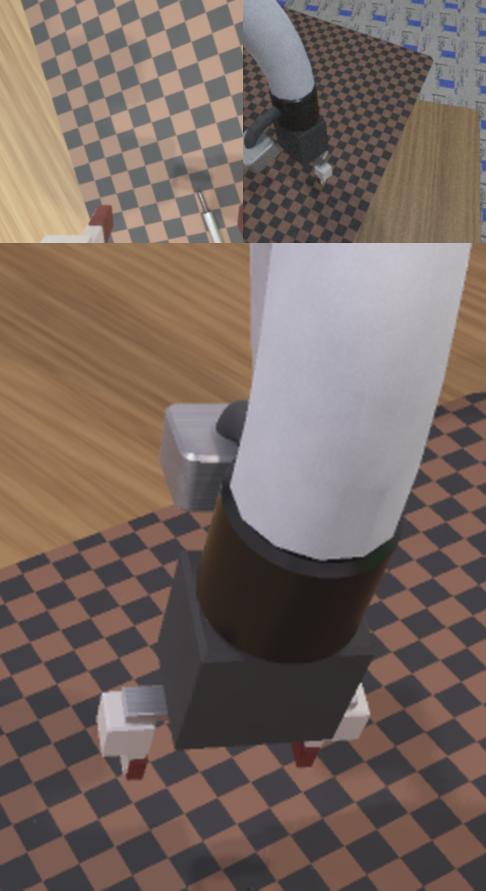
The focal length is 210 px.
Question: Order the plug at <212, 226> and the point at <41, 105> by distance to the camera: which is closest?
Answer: plug at <212, 226>

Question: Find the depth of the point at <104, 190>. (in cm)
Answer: 19.9

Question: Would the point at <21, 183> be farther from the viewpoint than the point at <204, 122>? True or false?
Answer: true

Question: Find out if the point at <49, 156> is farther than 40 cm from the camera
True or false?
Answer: false

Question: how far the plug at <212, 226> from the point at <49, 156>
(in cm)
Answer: 16.9

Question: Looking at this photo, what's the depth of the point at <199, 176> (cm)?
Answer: 16.4

